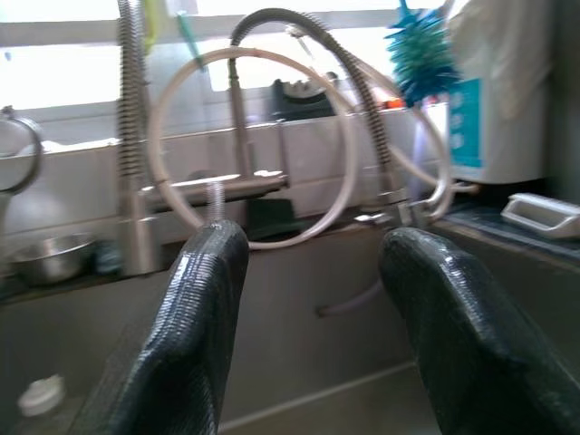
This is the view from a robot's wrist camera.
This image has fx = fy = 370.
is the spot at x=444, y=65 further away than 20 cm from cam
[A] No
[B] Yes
[B] Yes
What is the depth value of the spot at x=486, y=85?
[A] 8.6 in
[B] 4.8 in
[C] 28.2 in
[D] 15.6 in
[D] 15.6 in
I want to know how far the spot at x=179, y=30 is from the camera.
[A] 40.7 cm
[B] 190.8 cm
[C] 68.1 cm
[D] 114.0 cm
[A] 40.7 cm
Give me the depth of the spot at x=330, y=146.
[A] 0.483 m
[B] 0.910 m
[A] 0.483 m
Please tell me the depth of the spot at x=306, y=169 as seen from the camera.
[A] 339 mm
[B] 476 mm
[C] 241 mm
[B] 476 mm
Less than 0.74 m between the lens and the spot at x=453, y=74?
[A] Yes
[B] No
[A] Yes
